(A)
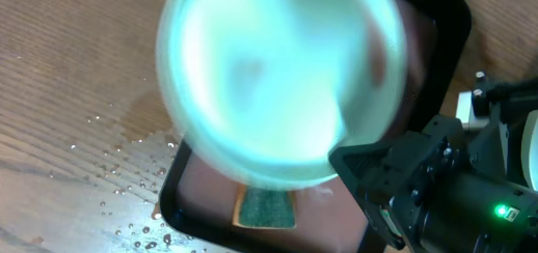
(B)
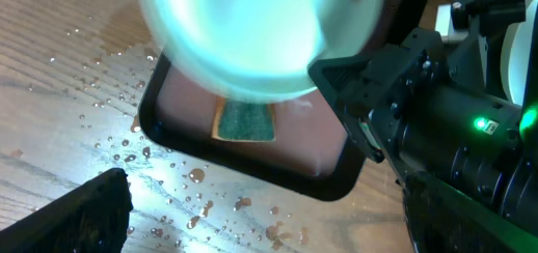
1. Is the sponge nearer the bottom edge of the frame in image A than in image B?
yes
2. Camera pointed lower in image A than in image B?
no
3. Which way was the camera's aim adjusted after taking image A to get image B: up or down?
down
